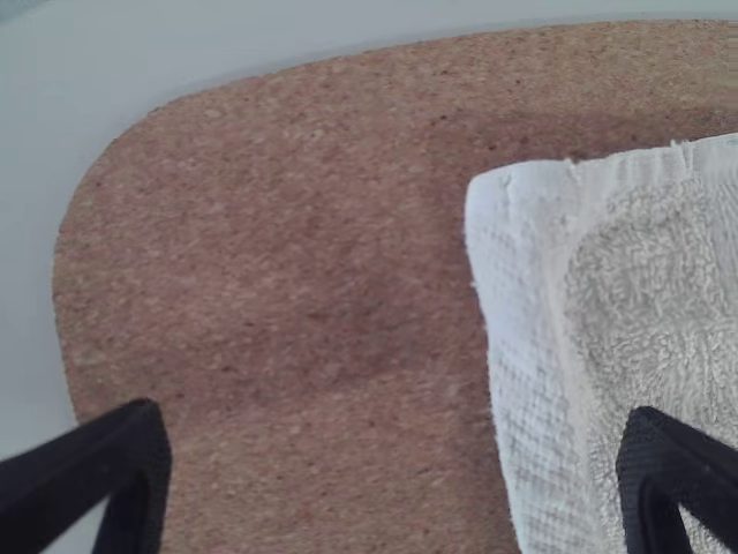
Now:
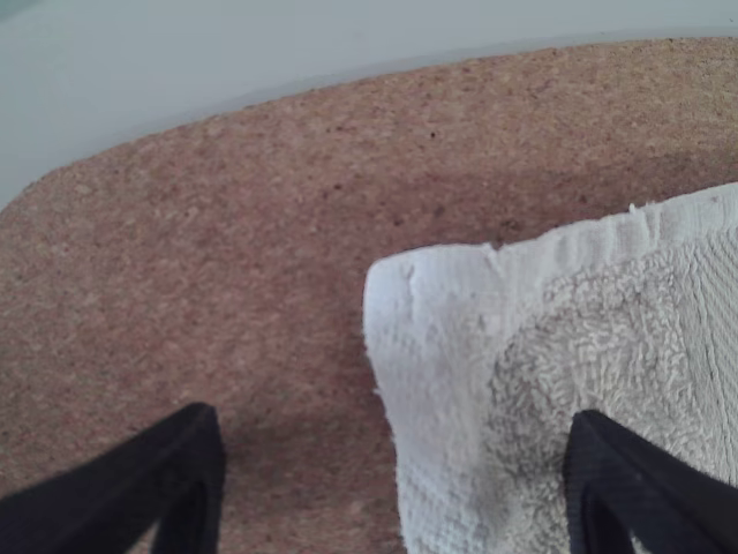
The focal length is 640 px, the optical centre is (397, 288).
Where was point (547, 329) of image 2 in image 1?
[608, 237]
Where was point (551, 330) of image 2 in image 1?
[612, 238]
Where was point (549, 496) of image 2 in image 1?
[614, 380]
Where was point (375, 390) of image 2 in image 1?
[472, 284]
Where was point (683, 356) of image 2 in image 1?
[714, 265]
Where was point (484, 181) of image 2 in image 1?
[558, 120]
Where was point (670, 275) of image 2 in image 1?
[702, 199]
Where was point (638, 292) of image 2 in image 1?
[678, 212]
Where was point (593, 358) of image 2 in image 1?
[644, 262]
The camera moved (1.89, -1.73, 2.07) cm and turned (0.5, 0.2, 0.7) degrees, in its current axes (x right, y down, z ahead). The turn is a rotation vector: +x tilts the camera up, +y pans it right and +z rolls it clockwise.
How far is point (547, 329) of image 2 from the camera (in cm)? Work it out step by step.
Same point in image 1: (608, 237)
Lens distortion: too large to triangulate
Estimated depth ≈ 11.1 cm
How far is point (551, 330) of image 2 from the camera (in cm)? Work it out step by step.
Same point in image 1: (612, 238)
Lens distortion: too large to triangulate
Estimated depth ≈ 11.1 cm
